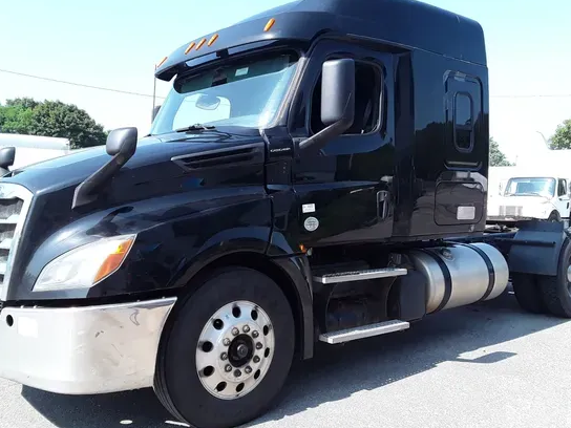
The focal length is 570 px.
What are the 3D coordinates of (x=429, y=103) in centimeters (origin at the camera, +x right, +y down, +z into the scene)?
(133, -102, 516)

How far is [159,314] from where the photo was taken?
3261 mm

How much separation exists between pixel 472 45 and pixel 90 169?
406 cm

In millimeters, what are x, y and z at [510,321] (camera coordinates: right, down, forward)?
(2674, 1278, 6693)

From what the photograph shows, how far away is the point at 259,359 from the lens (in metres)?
3.73

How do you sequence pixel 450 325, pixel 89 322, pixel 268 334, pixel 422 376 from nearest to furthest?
pixel 89 322 < pixel 268 334 < pixel 422 376 < pixel 450 325

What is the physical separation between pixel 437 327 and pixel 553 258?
1.63 meters

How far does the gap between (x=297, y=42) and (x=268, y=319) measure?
2.03 m

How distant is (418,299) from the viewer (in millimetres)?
4970

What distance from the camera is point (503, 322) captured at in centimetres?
663

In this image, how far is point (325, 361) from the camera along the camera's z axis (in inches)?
201

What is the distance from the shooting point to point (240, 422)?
3.66m

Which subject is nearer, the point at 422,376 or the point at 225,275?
the point at 225,275

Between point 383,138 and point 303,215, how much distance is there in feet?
3.74

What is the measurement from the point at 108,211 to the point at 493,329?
4649 millimetres

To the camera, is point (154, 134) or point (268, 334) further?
point (154, 134)

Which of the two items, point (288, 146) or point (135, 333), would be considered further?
point (288, 146)

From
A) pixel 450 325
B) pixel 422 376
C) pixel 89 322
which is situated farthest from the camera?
pixel 450 325

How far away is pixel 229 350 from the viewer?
140 inches

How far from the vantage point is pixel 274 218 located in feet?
12.6

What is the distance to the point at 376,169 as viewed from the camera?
464 cm

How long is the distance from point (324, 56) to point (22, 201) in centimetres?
236

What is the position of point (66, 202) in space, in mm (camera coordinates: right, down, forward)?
(-1262, -64, 3295)
